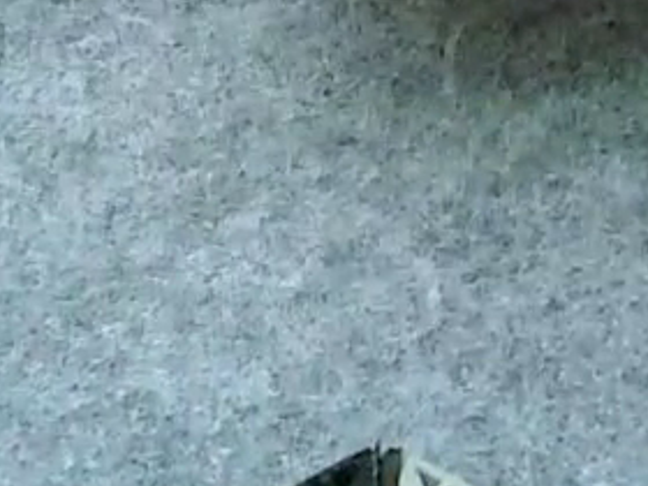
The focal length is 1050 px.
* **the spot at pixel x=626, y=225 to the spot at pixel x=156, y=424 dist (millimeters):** 68
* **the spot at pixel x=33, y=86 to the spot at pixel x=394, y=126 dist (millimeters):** 54
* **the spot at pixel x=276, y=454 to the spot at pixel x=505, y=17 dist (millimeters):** 68
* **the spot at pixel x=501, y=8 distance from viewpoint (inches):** 5.8
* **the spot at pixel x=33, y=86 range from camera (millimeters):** 158
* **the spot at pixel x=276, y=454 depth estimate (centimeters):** 13.8
